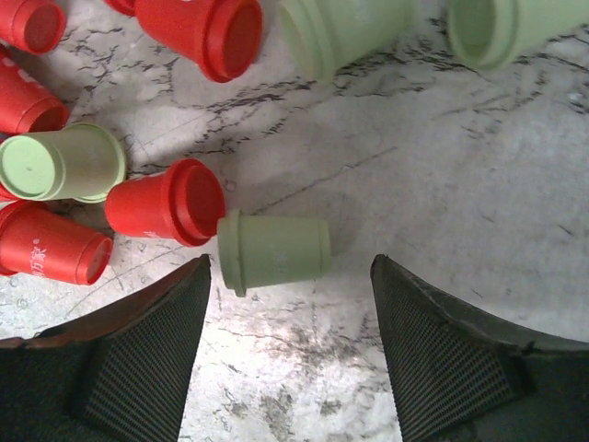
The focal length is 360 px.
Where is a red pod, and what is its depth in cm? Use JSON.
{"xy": [177, 204], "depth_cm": 13.8}
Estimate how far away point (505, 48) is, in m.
0.118
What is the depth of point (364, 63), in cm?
15.1
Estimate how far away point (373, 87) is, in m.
0.152
